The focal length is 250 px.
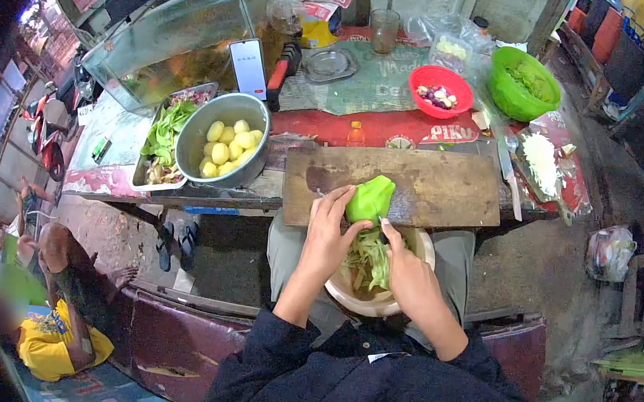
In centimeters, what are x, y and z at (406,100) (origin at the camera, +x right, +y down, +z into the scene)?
(19.5, -24.1, 52.9)

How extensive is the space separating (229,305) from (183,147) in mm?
665

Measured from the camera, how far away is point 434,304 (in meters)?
0.293

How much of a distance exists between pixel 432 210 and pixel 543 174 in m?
0.331

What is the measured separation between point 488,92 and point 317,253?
598 mm

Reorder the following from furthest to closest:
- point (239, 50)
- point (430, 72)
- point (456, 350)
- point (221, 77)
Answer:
point (221, 77), point (430, 72), point (239, 50), point (456, 350)

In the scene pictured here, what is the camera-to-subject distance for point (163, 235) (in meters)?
1.202

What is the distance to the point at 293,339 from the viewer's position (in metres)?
0.368

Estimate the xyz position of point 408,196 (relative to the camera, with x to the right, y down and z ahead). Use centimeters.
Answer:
(15.4, -0.9, 42.7)

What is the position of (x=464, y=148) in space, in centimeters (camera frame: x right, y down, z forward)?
(31.2, -11.9, 47.5)

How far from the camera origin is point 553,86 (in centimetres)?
38.6

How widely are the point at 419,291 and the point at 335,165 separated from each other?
0.262 m

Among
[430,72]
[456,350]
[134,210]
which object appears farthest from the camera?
[134,210]

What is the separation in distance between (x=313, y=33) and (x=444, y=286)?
696mm

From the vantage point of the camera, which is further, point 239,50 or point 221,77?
point 221,77

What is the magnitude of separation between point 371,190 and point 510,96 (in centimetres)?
44.9

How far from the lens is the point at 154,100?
625 mm

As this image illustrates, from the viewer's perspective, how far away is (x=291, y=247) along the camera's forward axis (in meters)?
0.477

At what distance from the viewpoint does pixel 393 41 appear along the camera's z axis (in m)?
0.573

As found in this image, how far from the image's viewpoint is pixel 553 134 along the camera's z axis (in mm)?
463

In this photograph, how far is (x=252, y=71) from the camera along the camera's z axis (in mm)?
493

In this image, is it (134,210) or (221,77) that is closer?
(221,77)

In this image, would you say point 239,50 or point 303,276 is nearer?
point 303,276
